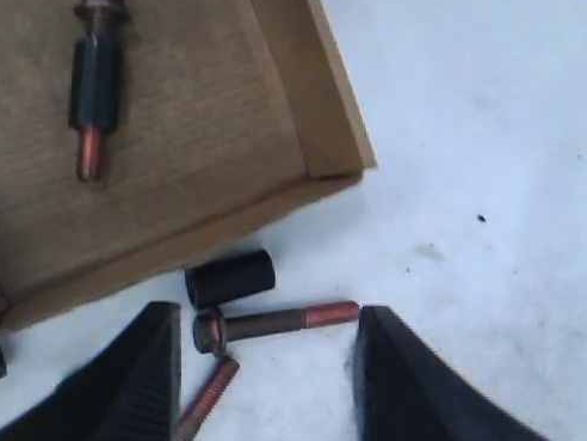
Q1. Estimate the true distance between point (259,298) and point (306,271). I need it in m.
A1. 0.024 m

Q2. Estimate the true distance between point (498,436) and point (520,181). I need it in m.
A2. 0.250 m

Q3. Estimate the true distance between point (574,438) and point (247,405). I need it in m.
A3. 0.181 m

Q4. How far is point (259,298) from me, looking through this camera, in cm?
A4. 25.5 cm

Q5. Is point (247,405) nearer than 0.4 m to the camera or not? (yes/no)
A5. yes

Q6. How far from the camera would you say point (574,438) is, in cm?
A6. 32.2 cm

